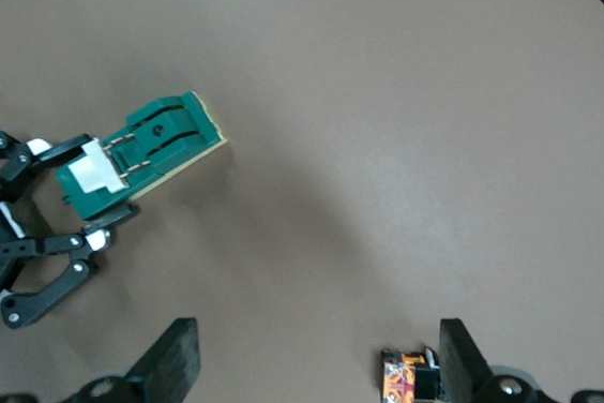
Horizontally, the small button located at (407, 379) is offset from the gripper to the right.
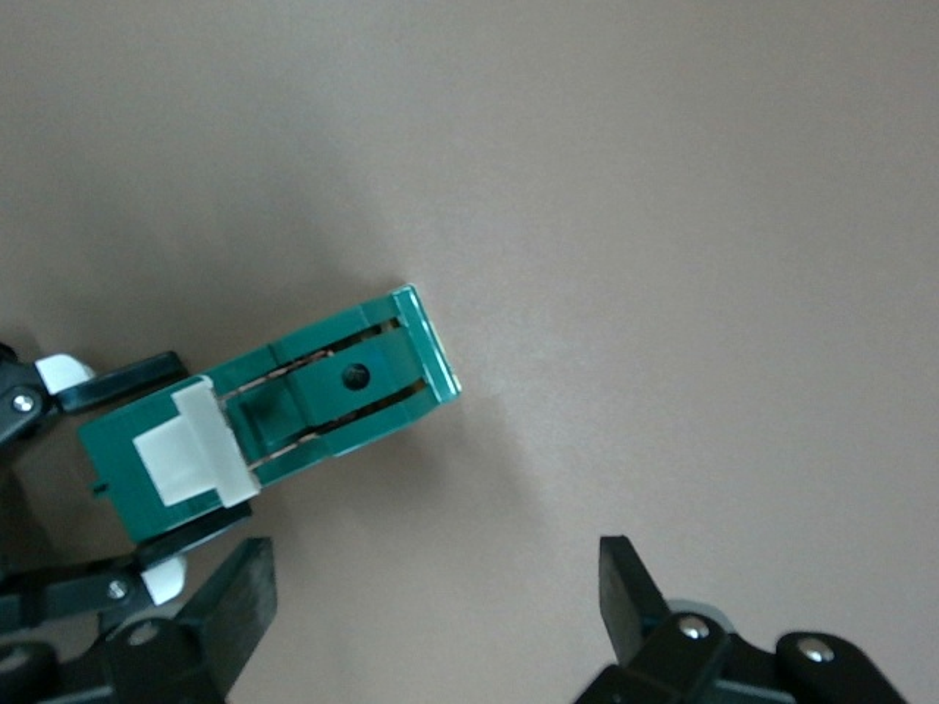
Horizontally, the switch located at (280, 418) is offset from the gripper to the left.
